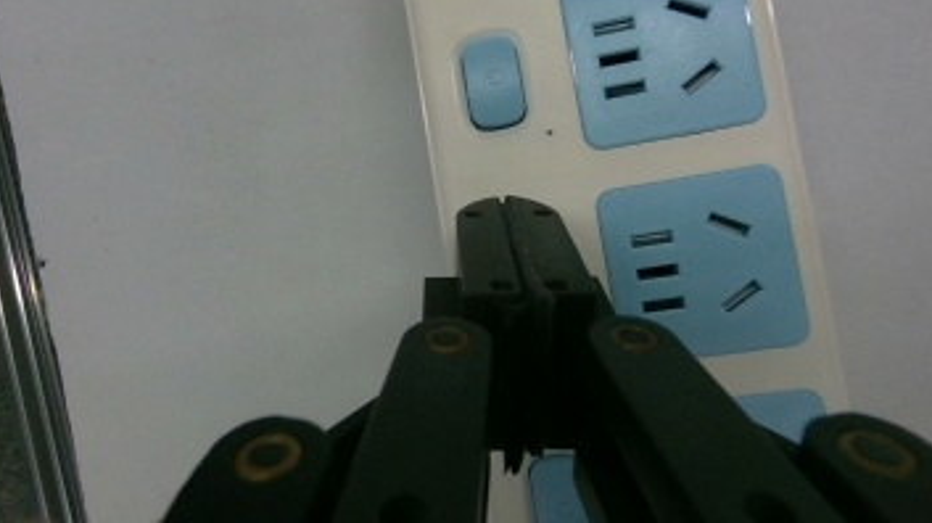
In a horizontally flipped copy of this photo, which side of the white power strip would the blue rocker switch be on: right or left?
right
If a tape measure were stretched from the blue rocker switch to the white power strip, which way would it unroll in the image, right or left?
right
